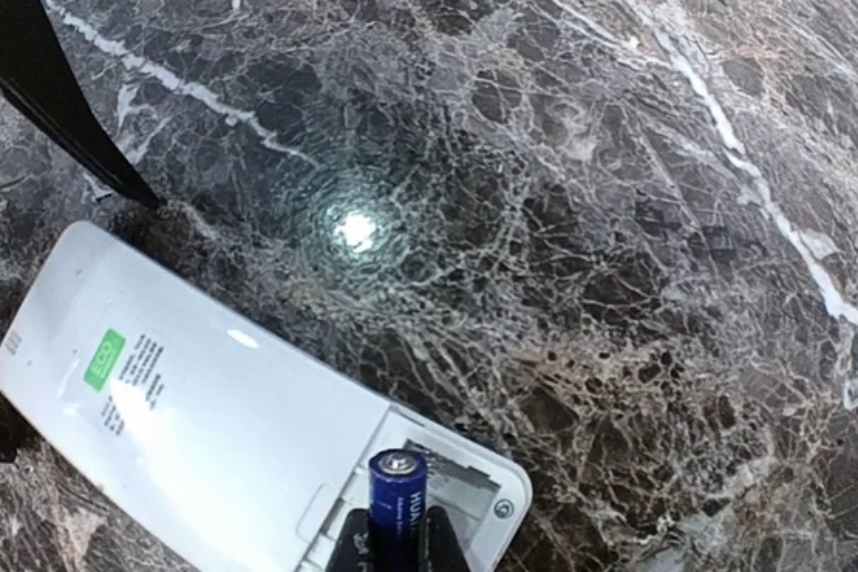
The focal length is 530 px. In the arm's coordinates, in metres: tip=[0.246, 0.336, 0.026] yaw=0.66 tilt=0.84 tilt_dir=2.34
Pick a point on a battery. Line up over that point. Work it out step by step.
Battery: at (399, 472)
Where the gripper would land: (395, 530)
Gap right in the picture: about 0.002 m
Gap up in the picture: about 0.011 m
Picture right, in the arm's axes = (cos(yaw), sin(yaw)) = (cos(0.66), sin(0.66)) = (0.790, 0.613)
Picture up, in the arm's axes = (-sin(yaw), cos(yaw)) = (-0.613, 0.790)
Move = gap right * picture right + gap up * picture up = 0.002 * (0.790, 0.613) + 0.011 * (-0.613, 0.790) = (-0.005, 0.010) m
Goal = tip + move = (0.246, 0.336) + (-0.005, 0.010) = (0.241, 0.346) m
Length of the move = sqrt((-0.005)^2 + 0.010^2) = 0.011 m
Lined up before moving (within 0.02 m)? 0.011 < 0.02, so yes
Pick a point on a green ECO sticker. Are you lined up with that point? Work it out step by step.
Green ECO sticker: at (110, 345)
Where the gripper would land: (395, 530)
Gap right in the picture: about -0.069 m
Gap up in the picture: about 0.037 m
Picture right, in the arm's axes = (cos(yaw), sin(yaw)) = (cos(0.66), sin(0.66)) = (0.790, 0.613)
Picture up, in the arm's axes = (-sin(yaw), cos(yaw)) = (-0.613, 0.790)
Move = gap right * picture right + gap up * picture up = -0.069 * (0.790, 0.613) + 0.037 * (-0.613, 0.790) = (-0.077, -0.013) m
Goal = tip + move = (0.246, 0.336) + (-0.077, -0.013) = (0.169, 0.323) m
Length of the move = sqrt((-0.077)^2 + (-0.013)^2) = 0.078 m
Lined up (within 0.02 m)? 0.078 >= 0.02, so no
